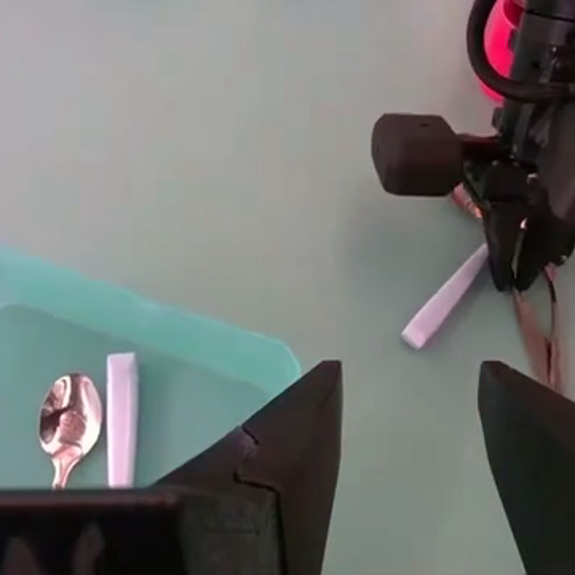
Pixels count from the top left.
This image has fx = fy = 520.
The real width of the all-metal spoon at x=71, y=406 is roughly 2.8 cm.
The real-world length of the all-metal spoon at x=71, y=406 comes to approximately 4.7 cm.
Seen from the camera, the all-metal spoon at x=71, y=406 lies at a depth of 25.8 cm.
